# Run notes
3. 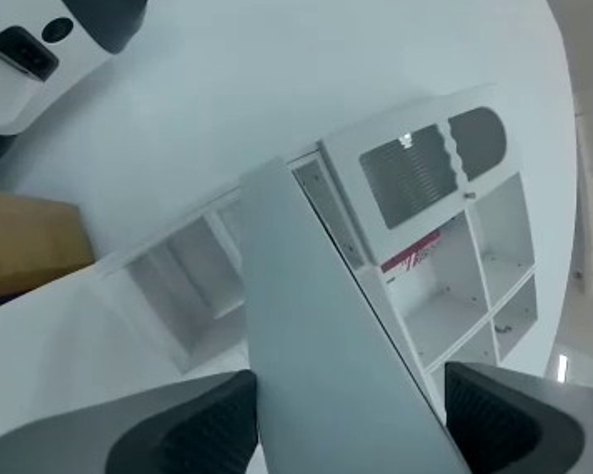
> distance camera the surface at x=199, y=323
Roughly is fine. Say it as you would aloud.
Seventy-two centimetres
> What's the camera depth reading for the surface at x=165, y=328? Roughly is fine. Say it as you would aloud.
Fifty-six centimetres
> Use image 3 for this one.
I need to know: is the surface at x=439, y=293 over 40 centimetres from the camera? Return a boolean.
True
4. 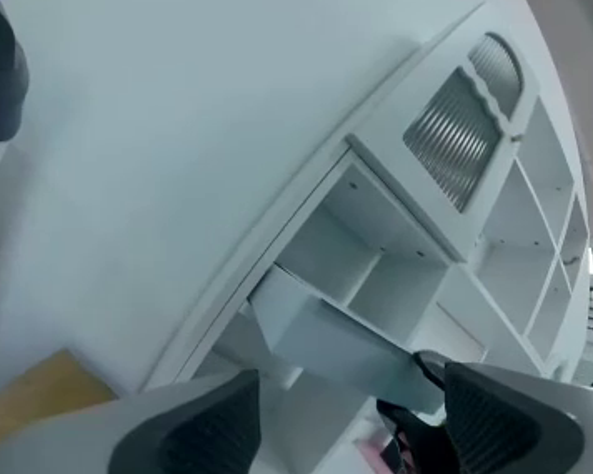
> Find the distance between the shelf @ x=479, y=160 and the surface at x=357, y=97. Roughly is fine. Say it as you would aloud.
Thirty-six centimetres
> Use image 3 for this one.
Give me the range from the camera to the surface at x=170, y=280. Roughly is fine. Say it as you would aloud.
Seventy centimetres
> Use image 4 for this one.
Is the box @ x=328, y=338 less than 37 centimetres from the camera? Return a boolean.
True
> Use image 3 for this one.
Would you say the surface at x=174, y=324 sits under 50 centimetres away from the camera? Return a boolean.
False
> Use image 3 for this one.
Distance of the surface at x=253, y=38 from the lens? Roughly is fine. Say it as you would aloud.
Seventy centimetres
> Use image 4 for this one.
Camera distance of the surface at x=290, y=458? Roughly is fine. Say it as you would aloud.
Thirty-nine centimetres
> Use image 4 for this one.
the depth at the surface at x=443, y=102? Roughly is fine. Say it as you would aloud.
Thirty-eight centimetres
